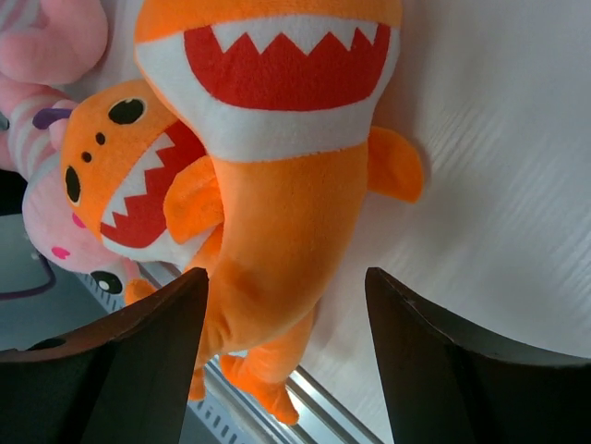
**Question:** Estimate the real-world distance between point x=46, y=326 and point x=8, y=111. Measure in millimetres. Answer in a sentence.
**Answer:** A string stretched from point x=46, y=326 to point x=8, y=111 would measure 285 mm.

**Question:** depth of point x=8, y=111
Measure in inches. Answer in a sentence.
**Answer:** Along the camera's viewing axis, point x=8, y=111 is 11.7 in out.

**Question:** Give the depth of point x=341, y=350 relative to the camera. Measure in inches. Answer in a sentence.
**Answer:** Looking through the camera, point x=341, y=350 is about 9.6 in away.

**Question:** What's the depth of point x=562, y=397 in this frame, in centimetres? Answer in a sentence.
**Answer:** The z-distance from the camera to point x=562, y=397 is 4.7 cm.

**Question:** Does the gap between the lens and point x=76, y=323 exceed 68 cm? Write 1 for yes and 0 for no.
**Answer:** 0

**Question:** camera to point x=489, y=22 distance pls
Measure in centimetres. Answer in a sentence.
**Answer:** From the viewpoint of this photo, point x=489, y=22 is 16.5 cm away.

